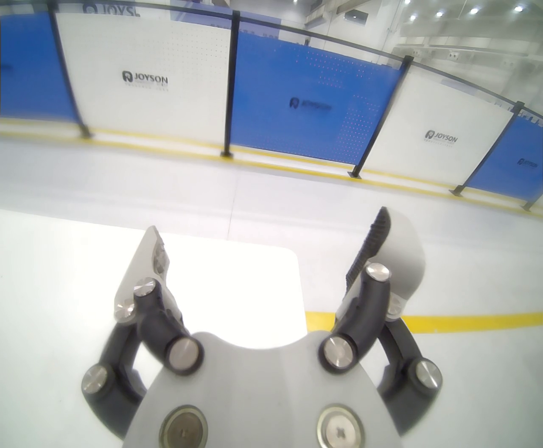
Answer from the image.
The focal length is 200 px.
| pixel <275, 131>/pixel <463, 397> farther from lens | pixel <275, 131> |
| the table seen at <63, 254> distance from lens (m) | 0.38 |
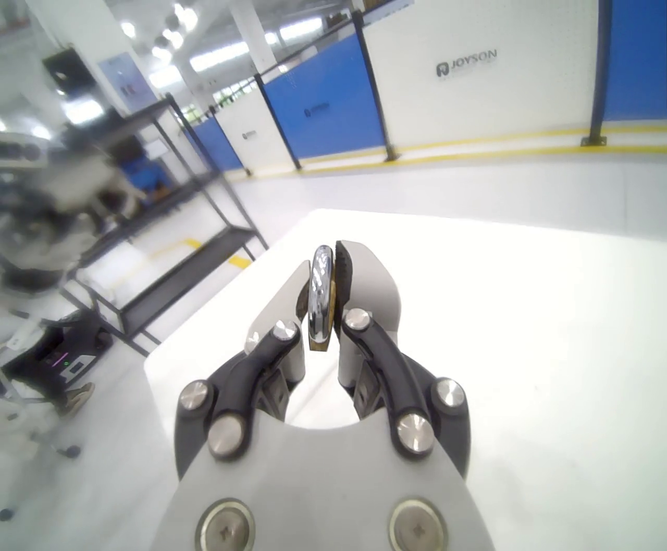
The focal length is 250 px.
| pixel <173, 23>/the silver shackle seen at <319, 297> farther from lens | pixel <173, 23> |
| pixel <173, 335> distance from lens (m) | 0.55 |
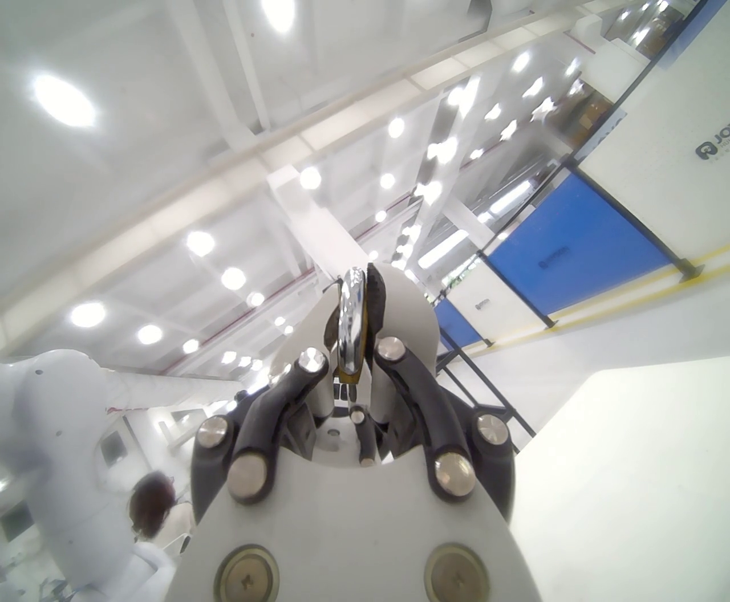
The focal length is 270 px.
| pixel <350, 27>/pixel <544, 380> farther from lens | pixel <350, 27> |
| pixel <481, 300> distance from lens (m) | 3.51 |
